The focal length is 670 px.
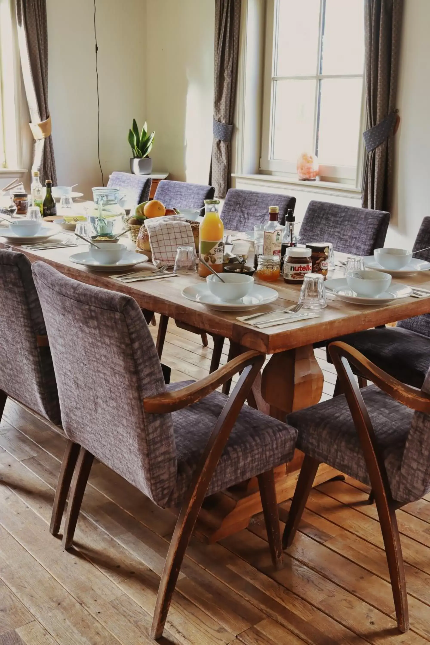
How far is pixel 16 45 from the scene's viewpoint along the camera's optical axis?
4801 mm

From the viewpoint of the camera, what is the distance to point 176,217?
2420 mm

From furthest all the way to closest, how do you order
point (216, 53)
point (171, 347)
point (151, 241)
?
point (216, 53) → point (171, 347) → point (151, 241)

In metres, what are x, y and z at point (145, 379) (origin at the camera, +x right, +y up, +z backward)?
(-0.14, -0.12, -1.37)

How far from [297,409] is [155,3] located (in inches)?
176

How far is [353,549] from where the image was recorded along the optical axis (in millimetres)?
1854

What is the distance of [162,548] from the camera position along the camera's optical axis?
184 cm

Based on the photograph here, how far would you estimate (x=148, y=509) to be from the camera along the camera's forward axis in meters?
2.04

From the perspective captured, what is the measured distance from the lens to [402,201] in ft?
12.5

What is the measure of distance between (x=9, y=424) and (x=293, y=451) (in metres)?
1.37

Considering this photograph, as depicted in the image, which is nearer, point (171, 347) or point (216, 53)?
point (171, 347)

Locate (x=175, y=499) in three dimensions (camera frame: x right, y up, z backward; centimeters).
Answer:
(-9, -40, -149)

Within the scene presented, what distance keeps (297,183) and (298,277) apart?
2496 mm

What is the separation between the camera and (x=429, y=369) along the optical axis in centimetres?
144

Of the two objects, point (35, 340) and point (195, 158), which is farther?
point (195, 158)

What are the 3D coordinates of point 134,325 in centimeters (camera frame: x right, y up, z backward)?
(-16, -1, -132)

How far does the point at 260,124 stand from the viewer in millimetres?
4758

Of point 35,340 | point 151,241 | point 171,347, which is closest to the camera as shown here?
point 35,340

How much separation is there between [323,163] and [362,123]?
462 mm

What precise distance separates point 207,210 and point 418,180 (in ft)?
6.71

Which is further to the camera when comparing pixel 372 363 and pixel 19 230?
pixel 19 230

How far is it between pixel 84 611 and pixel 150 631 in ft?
0.58

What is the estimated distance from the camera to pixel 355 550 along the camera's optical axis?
6.07 feet
